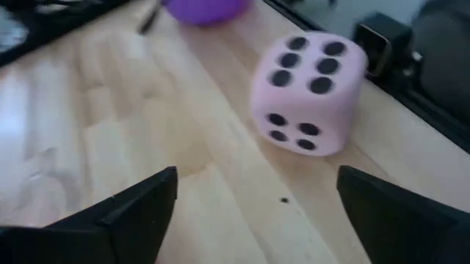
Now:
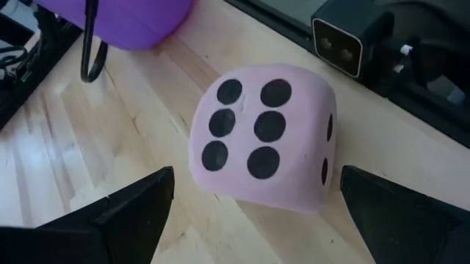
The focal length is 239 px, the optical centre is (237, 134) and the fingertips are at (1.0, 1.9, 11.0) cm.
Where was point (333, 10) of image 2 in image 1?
[373, 22]
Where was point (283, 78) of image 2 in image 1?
[340, 42]
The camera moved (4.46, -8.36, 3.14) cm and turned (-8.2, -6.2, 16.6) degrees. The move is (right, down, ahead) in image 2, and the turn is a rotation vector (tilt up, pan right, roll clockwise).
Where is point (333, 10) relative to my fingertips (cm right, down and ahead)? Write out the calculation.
Same point in image 1: (373, 22)
Lens distortion: small
Without the rotation = (373, 22) rotated by (8.2, 6.2, -16.6) degrees = (374, -78)
Disparity in y = -78 - 10 = -88 px
Pixels from centre = -78 - 134 = -212 px
Depth = (focal length * move down - pixels from centre * move ahead) / disparity = (239 * (-8.36) - (-212) * 3.14) / (-88) = (-1998.04 - (-665.68)) / (-88) = -1332.36 / (-88) = 15.1 cm
Right of the camera = (x - centre x) * depth / focal length = (333 - 237) * 15.1 / 239 = 6.1 cm
Down from the camera = (y - centre y) * depth / focal length = (10 - 134) * 15.1 / 239 = -7.8 cm
From the fingertips = (right, down, depth) - fingertips = (6.1, -7.8, 15.1) - (1.0, 1.9, 11.0) = (5.1, -9.7, 4.1) cm
Is that point where the fingertips would close? no
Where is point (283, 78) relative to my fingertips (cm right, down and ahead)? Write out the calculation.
Same point in image 1: (340, 42)
Lens distortion: small
Without the rotation = (340, 42) rotated by (8.2, 6.2, -16.6) degrees = (341, -40)
Disparity in y = -40 - 78 = -118 px
Pixels from centre = -40 - 134 = -174 px
Depth = (focal length * move down - pixels from centre * move ahead) / disparity = (239 * (-8.36) - (-174) * 3.14) / (-118) = (-1998.04 - (-546.36)) / (-118) = -1451.68 / (-118) = 12.3 cm
Right of the camera = (x - centre x) * depth / focal length = (283 - 237) * 12.3 / 239 = 2.4 cm
Down from the camera = (y - centre y) * depth / focal length = (78 - 134) * 12.3 / 239 = -2.9 cm
From the fingertips = (right, down, depth) - fingertips = (2.4, -2.9, 12.3) - (1.0, 1.9, 11.0) = (1.4, -4.8, 1.3) cm
Is that point where the fingertips would close? no
